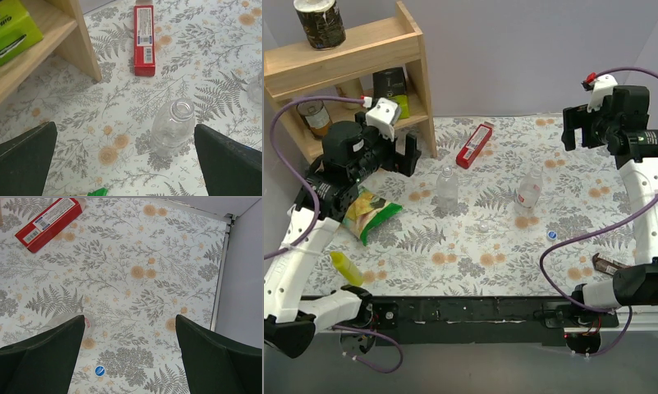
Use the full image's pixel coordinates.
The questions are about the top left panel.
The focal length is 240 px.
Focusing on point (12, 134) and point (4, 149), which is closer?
point (4, 149)

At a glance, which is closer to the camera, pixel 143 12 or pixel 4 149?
pixel 4 149

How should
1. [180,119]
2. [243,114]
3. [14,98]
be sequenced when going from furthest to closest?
[14,98] > [243,114] > [180,119]

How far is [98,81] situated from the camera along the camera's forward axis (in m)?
0.56

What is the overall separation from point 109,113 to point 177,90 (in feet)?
0.53

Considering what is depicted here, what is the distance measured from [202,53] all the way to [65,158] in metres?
0.40

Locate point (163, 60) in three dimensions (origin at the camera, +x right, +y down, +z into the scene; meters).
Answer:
(0.079, -0.092, 0.579)

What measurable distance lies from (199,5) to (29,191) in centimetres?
65.5

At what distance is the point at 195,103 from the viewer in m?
0.53

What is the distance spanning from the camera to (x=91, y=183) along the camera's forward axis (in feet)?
1.54

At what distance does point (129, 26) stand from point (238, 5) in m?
0.30

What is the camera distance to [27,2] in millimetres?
385

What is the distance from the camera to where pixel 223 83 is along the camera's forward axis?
0.55 metres

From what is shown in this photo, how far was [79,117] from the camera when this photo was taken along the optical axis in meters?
0.53

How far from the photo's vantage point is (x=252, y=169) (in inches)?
3.20

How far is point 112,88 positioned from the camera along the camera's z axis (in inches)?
21.81

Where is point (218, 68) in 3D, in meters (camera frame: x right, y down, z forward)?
(0.209, -0.071, 0.564)
